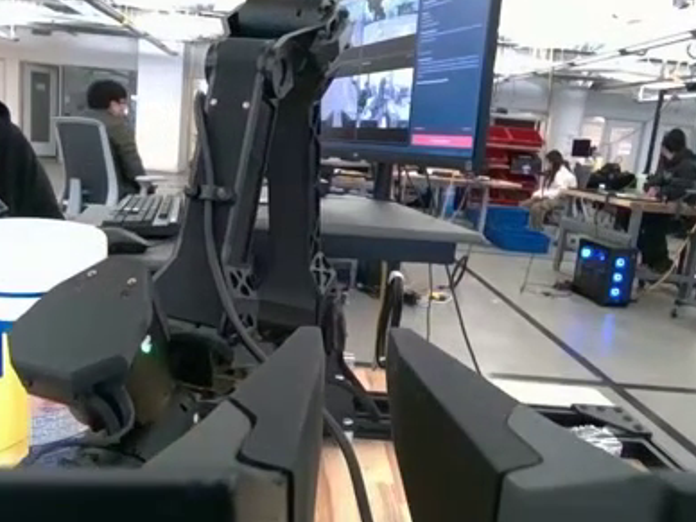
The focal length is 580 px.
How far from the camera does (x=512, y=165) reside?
18.481 ft

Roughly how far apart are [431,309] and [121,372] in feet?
12.594

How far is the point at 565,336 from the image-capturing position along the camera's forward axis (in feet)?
12.790

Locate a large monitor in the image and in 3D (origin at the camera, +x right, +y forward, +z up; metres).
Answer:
(417, 43), at (0.115, 0.986, 0.367)

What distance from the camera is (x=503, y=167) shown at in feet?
18.518

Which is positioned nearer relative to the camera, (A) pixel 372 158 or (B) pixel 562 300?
(A) pixel 372 158

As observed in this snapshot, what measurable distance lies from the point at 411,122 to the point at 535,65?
197.58 inches

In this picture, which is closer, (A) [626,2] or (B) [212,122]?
(B) [212,122]

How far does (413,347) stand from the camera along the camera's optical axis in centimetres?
9.7

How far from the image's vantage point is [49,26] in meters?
4.825

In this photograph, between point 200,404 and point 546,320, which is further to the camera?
point 546,320

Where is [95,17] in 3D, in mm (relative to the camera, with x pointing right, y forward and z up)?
(-2208, 4852, 2138)

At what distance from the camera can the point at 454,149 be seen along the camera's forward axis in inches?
36.39

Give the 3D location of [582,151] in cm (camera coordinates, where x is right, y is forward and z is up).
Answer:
(213.3, 549.5, 100.6)

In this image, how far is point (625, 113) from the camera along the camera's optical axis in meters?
5.540

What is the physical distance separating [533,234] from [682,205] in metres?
1.479

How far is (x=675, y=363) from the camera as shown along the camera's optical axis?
12.026 ft

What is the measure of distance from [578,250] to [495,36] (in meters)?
4.490
